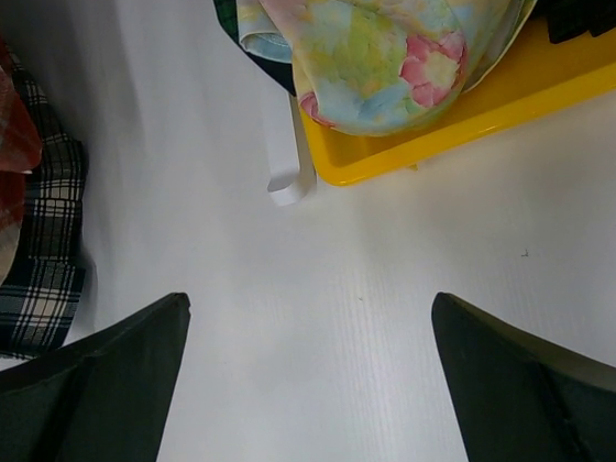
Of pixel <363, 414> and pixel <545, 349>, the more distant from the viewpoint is pixel <363, 414>.
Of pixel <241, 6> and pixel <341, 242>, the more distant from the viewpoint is pixel <341, 242>.
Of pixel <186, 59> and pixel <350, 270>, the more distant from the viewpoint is pixel <186, 59>.
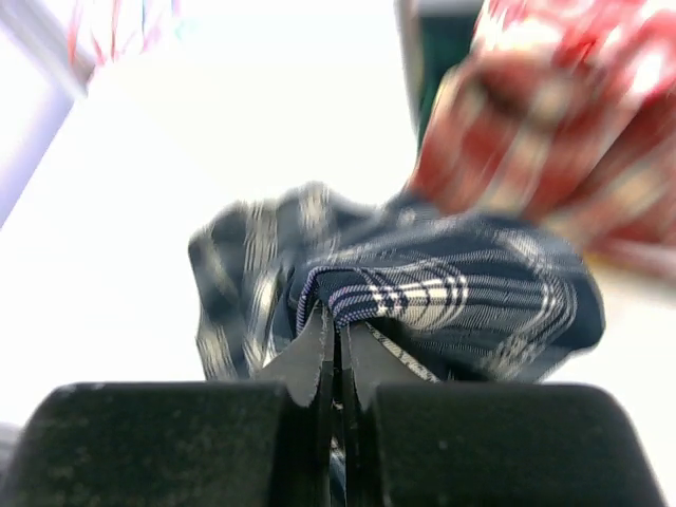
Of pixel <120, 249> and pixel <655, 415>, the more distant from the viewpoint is pixel <120, 249>.
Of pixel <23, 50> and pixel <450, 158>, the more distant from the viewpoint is pixel <23, 50>.
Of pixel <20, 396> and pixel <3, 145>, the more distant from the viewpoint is pixel <3, 145>.
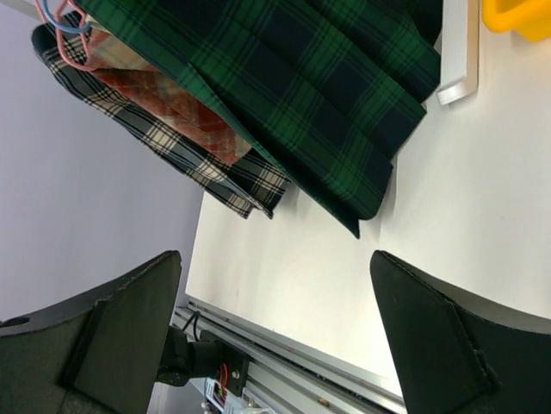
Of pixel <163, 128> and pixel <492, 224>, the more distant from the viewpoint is pixel <163, 128>.
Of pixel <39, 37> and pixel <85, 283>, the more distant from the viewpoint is pixel <85, 283>.
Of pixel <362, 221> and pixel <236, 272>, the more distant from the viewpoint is pixel <236, 272>.
